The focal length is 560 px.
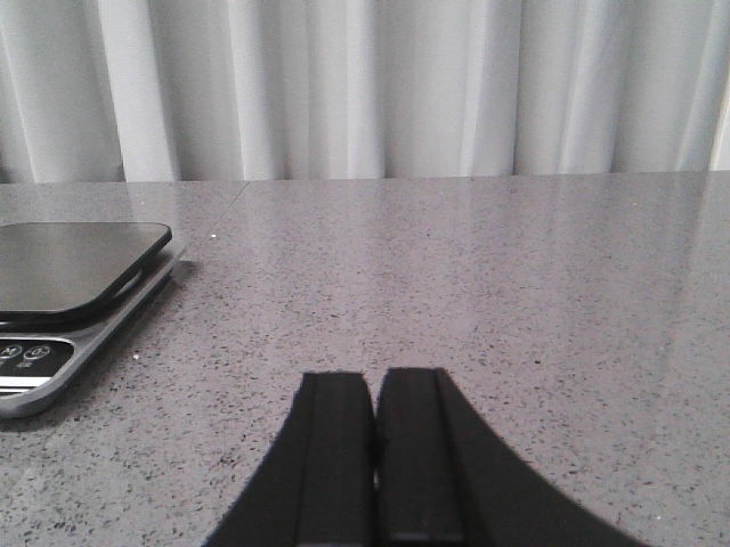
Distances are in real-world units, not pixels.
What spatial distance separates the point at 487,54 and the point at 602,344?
0.428m

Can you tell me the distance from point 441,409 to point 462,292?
0.306 m

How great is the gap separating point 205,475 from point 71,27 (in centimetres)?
62.1

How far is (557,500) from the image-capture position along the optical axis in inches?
2.69

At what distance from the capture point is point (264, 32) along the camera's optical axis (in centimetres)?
64.2

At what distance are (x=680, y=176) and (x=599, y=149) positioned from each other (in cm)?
9.8

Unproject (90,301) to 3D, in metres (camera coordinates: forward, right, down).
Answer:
(0.310, -0.148, 0.023)

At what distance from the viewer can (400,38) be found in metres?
0.665

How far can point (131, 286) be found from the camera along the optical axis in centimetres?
35.6

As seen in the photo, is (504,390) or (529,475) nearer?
(529,475)

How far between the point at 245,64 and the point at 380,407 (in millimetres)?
621

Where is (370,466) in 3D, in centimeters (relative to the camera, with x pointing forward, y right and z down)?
(8.2, 0.1, 3.0)

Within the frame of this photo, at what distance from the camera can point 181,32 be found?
0.659 m

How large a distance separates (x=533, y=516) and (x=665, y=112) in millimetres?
741

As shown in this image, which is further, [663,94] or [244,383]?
[663,94]

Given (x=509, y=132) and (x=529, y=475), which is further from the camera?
(x=509, y=132)

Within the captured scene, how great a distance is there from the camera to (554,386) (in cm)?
29.1

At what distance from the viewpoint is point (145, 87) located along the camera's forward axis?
0.656 m

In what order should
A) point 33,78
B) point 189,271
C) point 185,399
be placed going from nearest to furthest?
point 185,399, point 189,271, point 33,78

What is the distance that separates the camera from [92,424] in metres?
0.270

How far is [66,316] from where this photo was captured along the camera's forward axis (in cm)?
30.3

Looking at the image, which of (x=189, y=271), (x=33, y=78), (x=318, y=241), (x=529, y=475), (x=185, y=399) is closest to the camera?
(x=529, y=475)

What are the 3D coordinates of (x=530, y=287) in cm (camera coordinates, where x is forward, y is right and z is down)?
(40.0, 12.0, 1.9)
